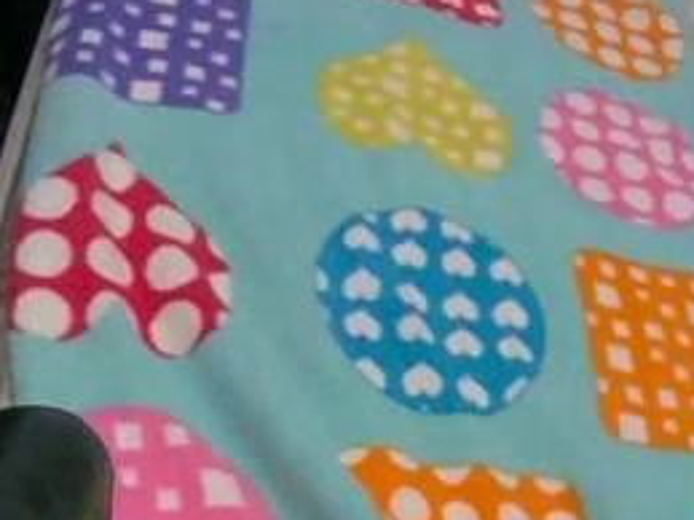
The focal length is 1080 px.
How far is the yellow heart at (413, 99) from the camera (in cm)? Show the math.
Actual span: about 12.3 cm
Edges: (321, 75), (508, 124)
Span in the image = sqrt((508 - 321)^2 + (124 - 75)^2) = 193 px
Distance = focal length * actual span / span in the image = 1080 * 12.3 / 193 = 68.8 cm
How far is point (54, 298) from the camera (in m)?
0.48
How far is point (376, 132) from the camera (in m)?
0.63
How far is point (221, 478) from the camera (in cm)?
45.6
